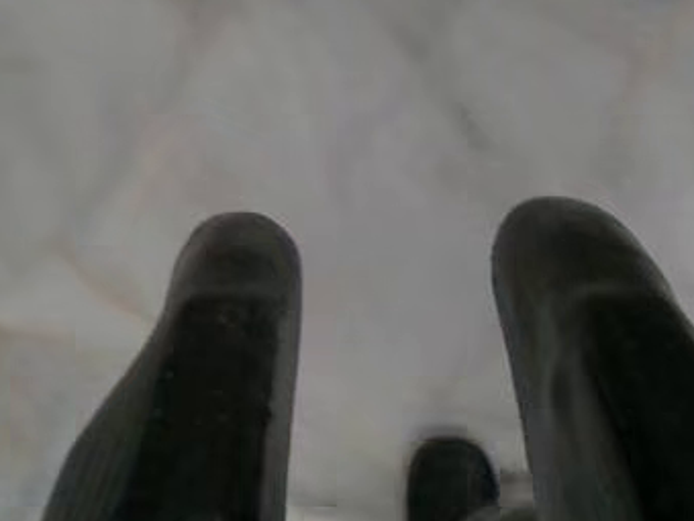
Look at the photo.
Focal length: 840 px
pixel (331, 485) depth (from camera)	63.5 cm
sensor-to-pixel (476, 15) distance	66.9 cm
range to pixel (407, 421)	63.7 cm
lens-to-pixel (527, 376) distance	8.8 cm
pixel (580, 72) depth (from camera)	66.1 cm
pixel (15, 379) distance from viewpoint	65.6 cm
